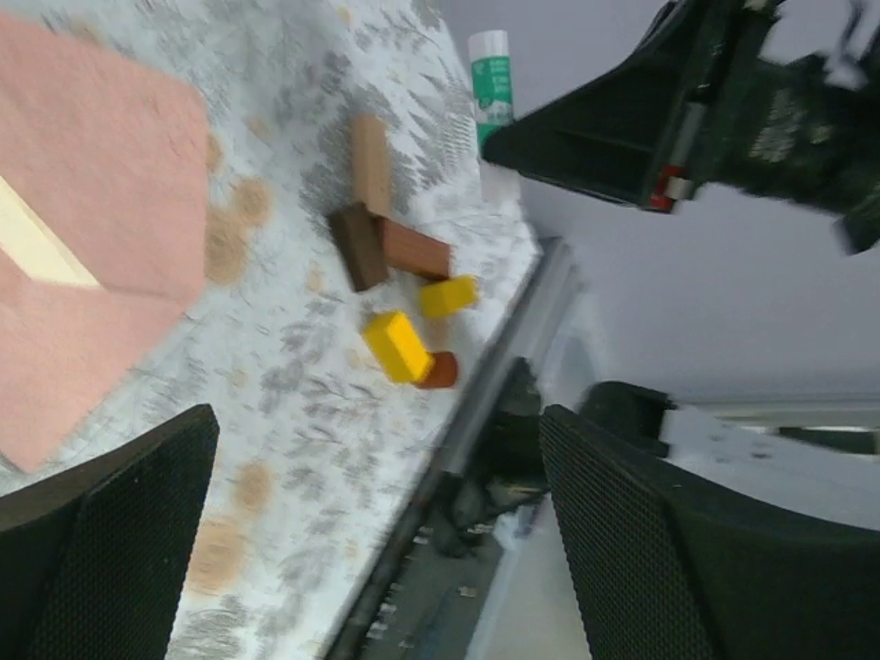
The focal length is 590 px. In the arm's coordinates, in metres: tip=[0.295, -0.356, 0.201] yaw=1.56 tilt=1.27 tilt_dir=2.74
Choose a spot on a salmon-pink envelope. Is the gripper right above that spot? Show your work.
Salmon-pink envelope: pixel (79, 151)
Spot straight below the gripper: (54, 429)
Error right in the picture ≈ -0.007 m, ignoring height (the point only appears right of the landing spot because of the viewpoint)
Error up in the picture ≈ 0.130 m
Picture right, in the arm's axes = (cos(yaw), sin(yaw)) = (cos(1.56), sin(1.56)) = (0.011, 1.000)
Picture up, in the arm's axes = (-sin(yaw), cos(yaw)) = (-1.000, 0.011)
Move = error right · picture right + error up · picture up = -0.007 · (0.011, 1.000) + 0.130 · (-1.000, 0.011) = (-0.130, -0.006) m
Goal = tip + move = (0.295, -0.356) + (-0.130, -0.006) = (0.165, -0.362) m
Distance to move = √((-0.130)² + (-0.006)²) = 0.130 m
Lined up (within 0.02 m)? 0.130 ≥ 0.02, so no
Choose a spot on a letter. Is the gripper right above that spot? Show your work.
Letter: pixel (17, 227)
Spot straight below the gripper: (54, 429)
Error right in the picture ≈ -0.027 m
Error up in the picture ≈ 0.087 m
Picture right, in the arm's axes = (cos(yaw), sin(yaw)) = (cos(1.56), sin(1.56)) = (0.011, 1.000)
Picture up, in the arm's axes = (-sin(yaw), cos(yaw)) = (-1.000, 0.011)
Move = error right · picture right + error up · picture up = -0.027 · (0.011, 1.000) + 0.087 · (-1.000, 0.011) = (-0.087, -0.026) m
Goal = tip + move = (0.295, -0.356) + (-0.087, -0.026) = (0.208, -0.382) m
Distance to move = √((-0.087)² + (-0.026)²) = 0.091 m
Lined up (within 0.02 m)? 0.091 ≥ 0.02, so no
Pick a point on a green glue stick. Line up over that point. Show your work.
Green glue stick: pixel (490, 76)
Spot straight below the gripper: (54, 429)
Error right in the picture ≈ 0.111 m
Error up in the picture ≈ 0.169 m
Picture right, in the arm's axes = (cos(yaw), sin(yaw)) = (cos(1.56), sin(1.56)) = (0.011, 1.000)
Picture up, in the arm's axes = (-sin(yaw), cos(yaw)) = (-1.000, 0.011)
Move = error right · picture right + error up · picture up = 0.111 · (0.011, 1.000) + 0.169 · (-1.000, 0.011) = (-0.168, 0.113) m
Goal = tip + move = (0.295, -0.356) + (-0.168, 0.113) = (0.127, -0.243) m
Distance to move = √((-0.168)² + 0.113²) = 0.202 m
Lined up before the move (within 0.02 m)? 0.202 ≥ 0.02, so no
